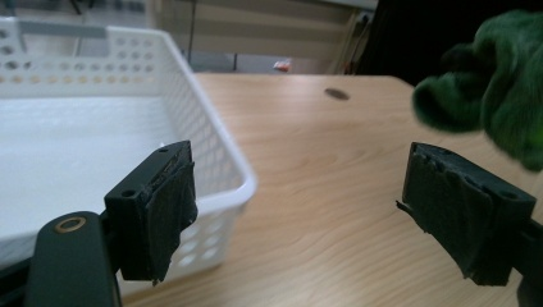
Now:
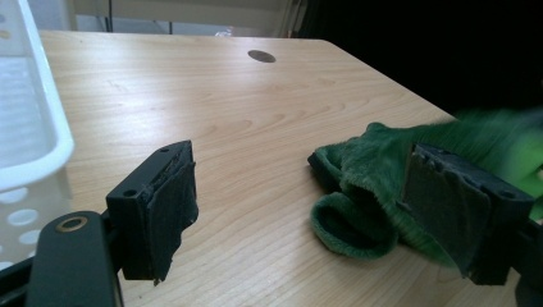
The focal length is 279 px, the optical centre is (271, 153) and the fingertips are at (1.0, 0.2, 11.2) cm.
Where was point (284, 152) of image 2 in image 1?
[369, 186]
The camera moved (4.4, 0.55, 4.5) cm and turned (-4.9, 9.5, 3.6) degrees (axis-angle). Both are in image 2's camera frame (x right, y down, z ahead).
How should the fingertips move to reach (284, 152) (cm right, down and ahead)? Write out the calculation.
Same point in image 1: (369, 186)
Lens distortion: small
Corrected for the turn = (369, 186) rotated by (4.9, -9.5, -3.6) degrees = (320, 157)
Shift in x = 320 - 284 = 36 px
Pixels from centre = 320 - 271 = 49 px
Depth = (focal length * move right - pixels from centre * move ahead) / shift = (279 * 4.4 - 49 * 4.5) / 36 = (1227.6 - 220.5) / 36 = 1007.1 / 36 = 28.0 cm
Right of the camera = (x - centre x) * depth / focal length = (284 - 271) * 28.0 / 279 = 1.3 cm
Down from the camera = (y - centre y) * depth / focal length = (152 - 153) * 28.0 / 279 = -0.1 cm
Offset = (right, down, depth) - fingertips = (1.3, -0.1, 28.0) - (1.0, 0.2, 11.2) = (0.3, -0.3, 16.8) cm
Between the fingers? no
